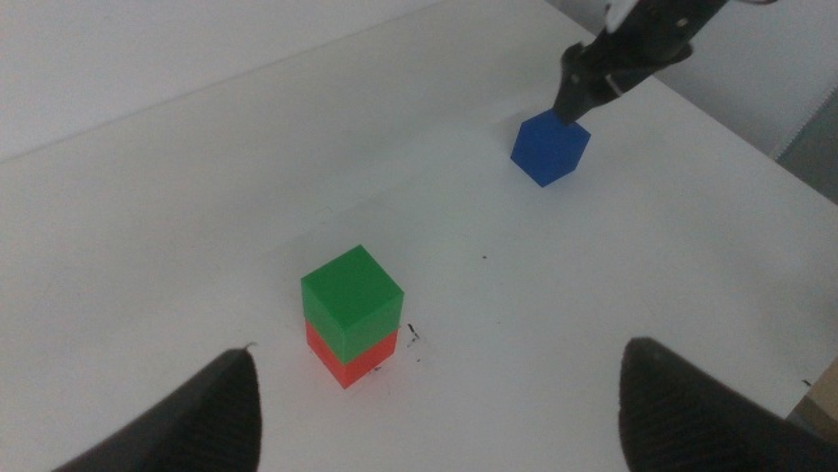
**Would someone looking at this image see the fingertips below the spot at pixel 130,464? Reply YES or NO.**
NO

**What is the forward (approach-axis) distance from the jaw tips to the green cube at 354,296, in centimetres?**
26.2cm

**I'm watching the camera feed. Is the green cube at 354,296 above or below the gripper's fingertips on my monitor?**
above

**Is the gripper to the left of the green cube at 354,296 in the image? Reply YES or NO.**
NO

